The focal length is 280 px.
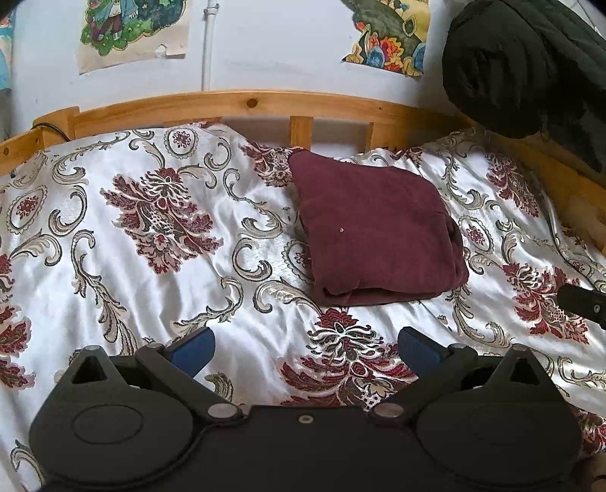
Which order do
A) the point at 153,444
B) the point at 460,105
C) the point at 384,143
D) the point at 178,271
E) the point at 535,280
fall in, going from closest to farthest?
the point at 153,444, the point at 178,271, the point at 535,280, the point at 460,105, the point at 384,143

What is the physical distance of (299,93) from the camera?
524 millimetres

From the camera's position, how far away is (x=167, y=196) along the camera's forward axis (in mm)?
371

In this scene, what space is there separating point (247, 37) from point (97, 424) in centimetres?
68.7

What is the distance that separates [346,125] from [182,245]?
482mm

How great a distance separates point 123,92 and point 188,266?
481 millimetres

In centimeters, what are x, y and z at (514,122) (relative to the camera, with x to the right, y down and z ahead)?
(41.8, -27.7, 40.8)

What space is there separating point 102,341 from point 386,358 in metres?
0.278

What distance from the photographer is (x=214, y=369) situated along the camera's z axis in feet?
0.768

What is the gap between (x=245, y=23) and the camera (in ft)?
1.484

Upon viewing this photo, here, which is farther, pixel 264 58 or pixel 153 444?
pixel 264 58

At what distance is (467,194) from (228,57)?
58.9cm

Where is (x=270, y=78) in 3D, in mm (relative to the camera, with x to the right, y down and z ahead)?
(-80, -411, 547)

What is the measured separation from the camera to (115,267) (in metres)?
0.257

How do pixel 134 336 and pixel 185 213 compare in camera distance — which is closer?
pixel 134 336

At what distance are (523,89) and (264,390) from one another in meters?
0.626

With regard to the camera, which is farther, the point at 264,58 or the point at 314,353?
the point at 264,58

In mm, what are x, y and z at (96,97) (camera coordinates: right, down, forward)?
(-472, -367, 429)

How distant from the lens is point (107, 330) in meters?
0.214

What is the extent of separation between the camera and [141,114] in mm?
449

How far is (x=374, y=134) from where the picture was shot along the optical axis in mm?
623

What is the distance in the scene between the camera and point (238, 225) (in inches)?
15.82

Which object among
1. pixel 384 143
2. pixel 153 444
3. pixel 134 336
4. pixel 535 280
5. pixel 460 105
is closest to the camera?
pixel 153 444
